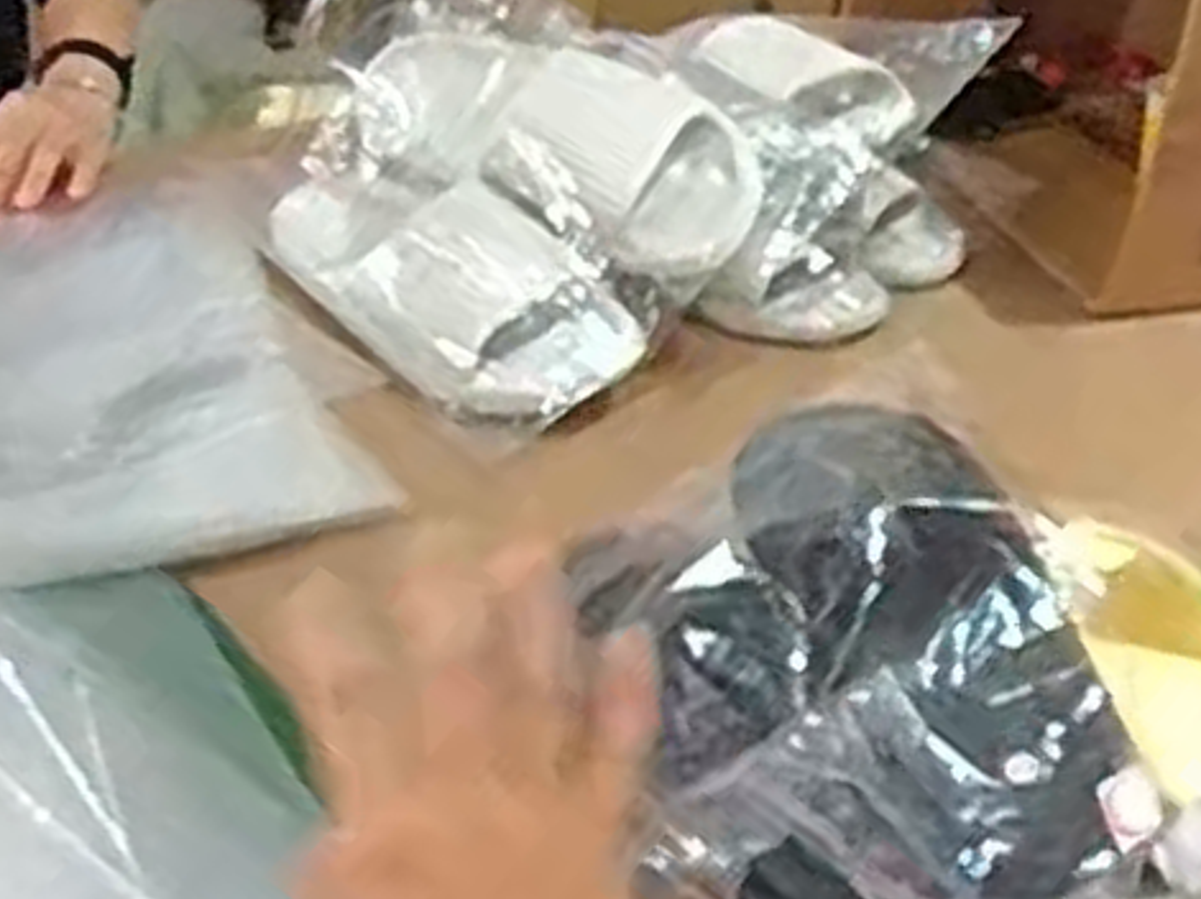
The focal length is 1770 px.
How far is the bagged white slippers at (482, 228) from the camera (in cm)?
105.3
